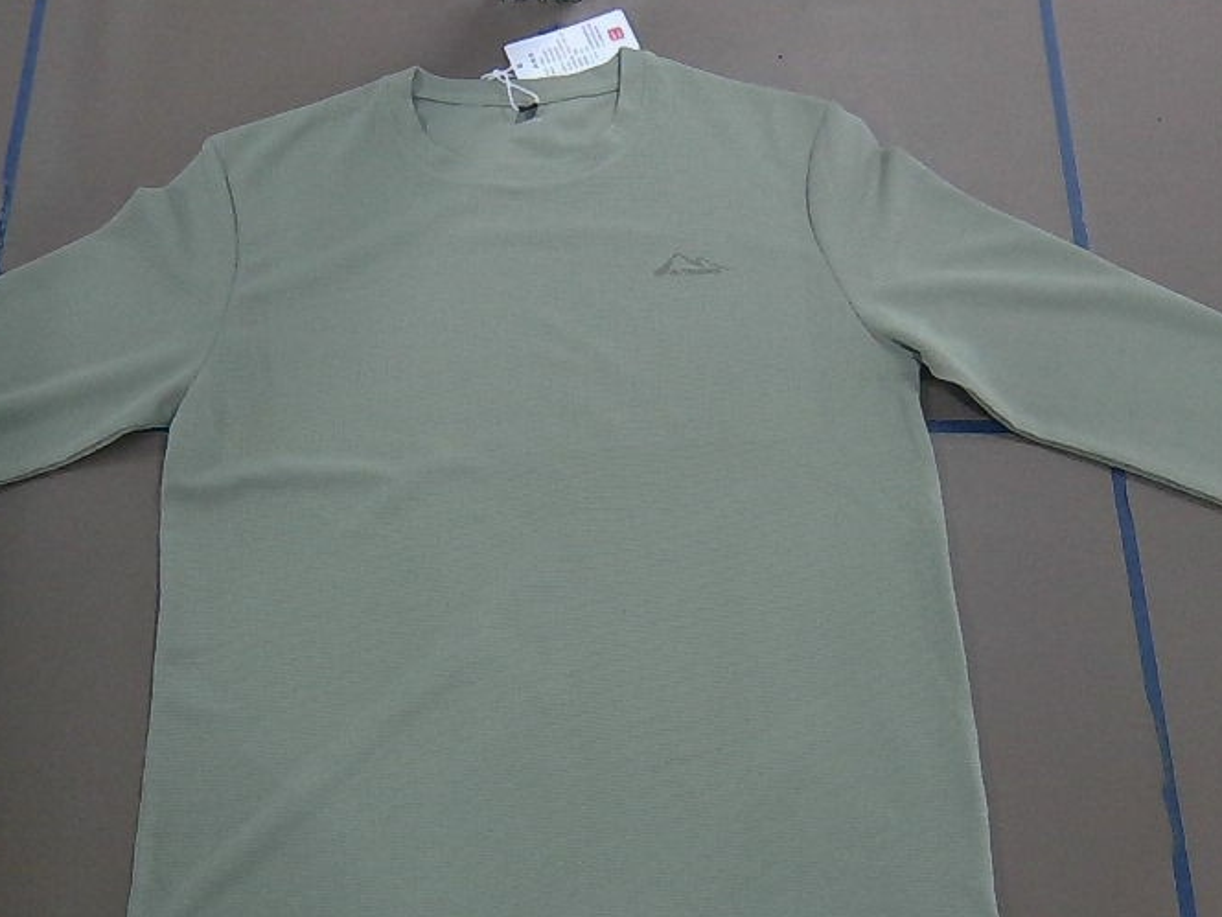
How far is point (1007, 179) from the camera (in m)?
0.98
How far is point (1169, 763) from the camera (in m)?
0.82
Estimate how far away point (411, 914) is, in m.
0.78
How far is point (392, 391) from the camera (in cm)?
90.3
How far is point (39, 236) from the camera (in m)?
0.94
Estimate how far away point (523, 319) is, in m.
0.93
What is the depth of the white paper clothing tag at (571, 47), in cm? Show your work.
True size ≈ 10.4 cm
Edges: (510, 67), (632, 27)
Size in the image = √((632 - 510)² + (67 - 27)²) = 128 px
Focal length ≈ 1290 px
Depth = focal length × true size / size in the image = 1290 × 10.4 / 128 = 104.8 cm
